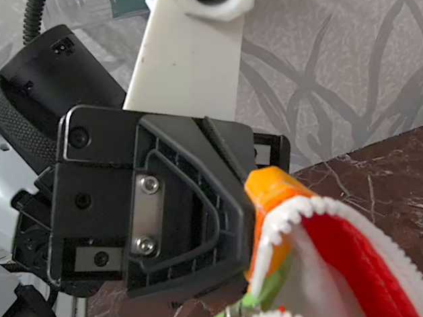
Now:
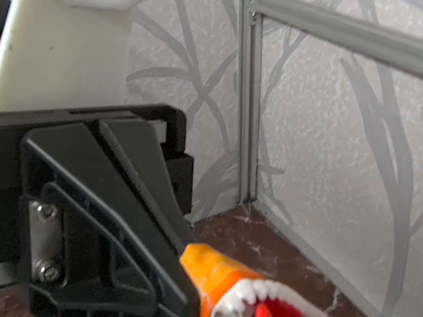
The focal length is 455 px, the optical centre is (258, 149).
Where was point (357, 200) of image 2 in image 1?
out of view
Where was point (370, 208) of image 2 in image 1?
out of view
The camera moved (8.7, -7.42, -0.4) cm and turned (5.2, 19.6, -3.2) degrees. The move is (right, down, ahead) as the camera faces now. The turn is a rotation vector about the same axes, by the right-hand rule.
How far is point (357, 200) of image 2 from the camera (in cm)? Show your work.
In image 1: out of view, so can't triangulate
Estimated depth ≈ 72.3 cm
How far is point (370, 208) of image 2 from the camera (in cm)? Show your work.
In image 1: out of view, so can't triangulate
Estimated depth ≈ 70.1 cm
